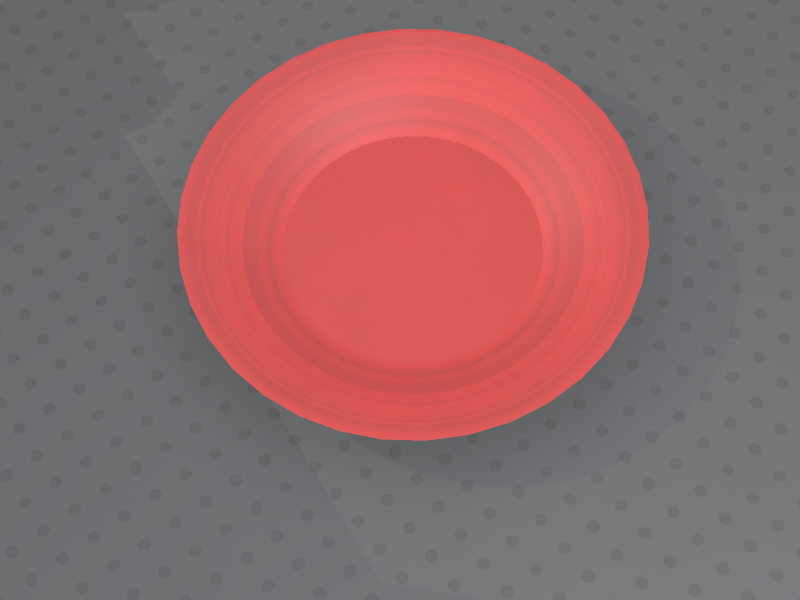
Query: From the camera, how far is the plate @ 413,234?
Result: The camera is 62 cm from the plate @ 413,234.
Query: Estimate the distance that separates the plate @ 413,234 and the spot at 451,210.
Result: That's roughly 2 cm.
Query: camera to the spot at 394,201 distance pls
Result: Approximately 63 cm.
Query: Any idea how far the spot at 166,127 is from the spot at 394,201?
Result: Best guess: 10 cm.
